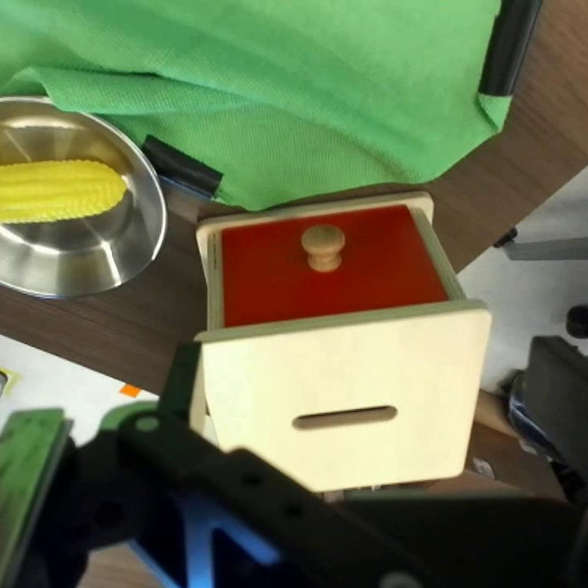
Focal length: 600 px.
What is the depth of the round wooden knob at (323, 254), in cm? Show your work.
Physical span: about 2.6 cm
Endpoints: (323, 224), (323, 271)
Span in pixels = 271 - 224 = 47 px
Distance from the camera = focal length * physical span / span in pixels = 600 * 2.6 / 47 = 33.2 cm
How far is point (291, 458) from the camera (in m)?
0.38
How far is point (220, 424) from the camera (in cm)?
35.9
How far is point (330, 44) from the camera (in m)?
0.31
